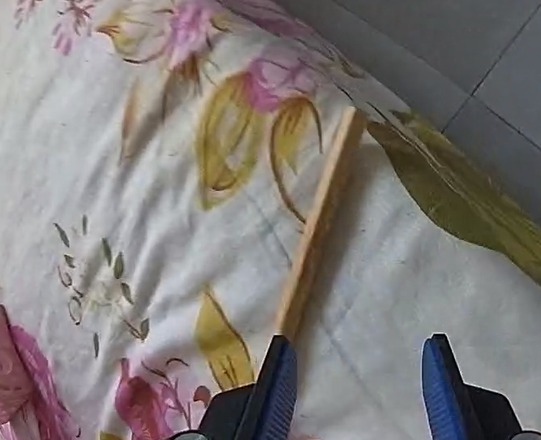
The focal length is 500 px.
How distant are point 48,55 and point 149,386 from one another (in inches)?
7.83

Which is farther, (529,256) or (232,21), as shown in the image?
(232,21)

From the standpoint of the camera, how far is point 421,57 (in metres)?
0.470

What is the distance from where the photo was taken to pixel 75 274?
0.836 feet

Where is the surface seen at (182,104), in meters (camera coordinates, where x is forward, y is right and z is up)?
(0.209, -0.039, 0.049)

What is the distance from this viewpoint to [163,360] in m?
0.219

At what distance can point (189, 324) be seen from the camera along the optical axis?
0.684ft

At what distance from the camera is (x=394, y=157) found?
0.548ft

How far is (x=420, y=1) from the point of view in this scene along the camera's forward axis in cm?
46.8

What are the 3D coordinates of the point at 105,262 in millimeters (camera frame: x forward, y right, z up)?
(240, -83, -20)

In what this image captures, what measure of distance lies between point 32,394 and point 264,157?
234 mm

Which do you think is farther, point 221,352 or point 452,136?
point 452,136

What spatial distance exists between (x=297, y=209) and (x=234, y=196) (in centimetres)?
2.9

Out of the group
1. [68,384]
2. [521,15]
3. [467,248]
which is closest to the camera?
[467,248]

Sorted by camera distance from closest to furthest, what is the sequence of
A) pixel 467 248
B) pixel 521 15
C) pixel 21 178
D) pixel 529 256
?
pixel 467 248 < pixel 529 256 < pixel 21 178 < pixel 521 15

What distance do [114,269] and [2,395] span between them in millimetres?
132

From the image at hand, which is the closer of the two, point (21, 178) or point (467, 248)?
point (467, 248)

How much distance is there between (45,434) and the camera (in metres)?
0.288

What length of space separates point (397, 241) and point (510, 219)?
7.5cm

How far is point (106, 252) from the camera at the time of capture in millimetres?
239

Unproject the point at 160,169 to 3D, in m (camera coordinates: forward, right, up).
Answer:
(0.216, -0.049, 0.022)

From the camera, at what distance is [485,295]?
144 millimetres
